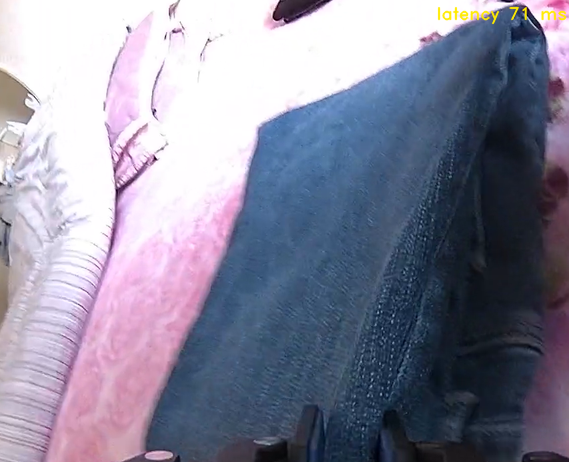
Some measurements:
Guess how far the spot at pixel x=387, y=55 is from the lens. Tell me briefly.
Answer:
Roughly 460 mm from the viewpoint.
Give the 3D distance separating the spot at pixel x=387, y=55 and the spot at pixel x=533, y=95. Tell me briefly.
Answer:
roughly 238 mm
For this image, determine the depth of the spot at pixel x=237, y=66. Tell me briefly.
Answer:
Its depth is about 937 mm.
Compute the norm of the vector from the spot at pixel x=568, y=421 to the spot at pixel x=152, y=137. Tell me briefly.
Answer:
My estimate is 980 mm.
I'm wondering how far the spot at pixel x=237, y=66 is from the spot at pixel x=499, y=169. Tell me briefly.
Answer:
I get 789 mm.
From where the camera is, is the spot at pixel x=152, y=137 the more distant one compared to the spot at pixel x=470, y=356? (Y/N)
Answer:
Y
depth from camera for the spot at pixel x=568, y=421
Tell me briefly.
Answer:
Depth: 168 mm.
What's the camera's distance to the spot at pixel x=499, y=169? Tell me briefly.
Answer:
Close to 234 mm.
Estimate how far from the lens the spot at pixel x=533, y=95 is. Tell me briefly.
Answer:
Around 246 mm.
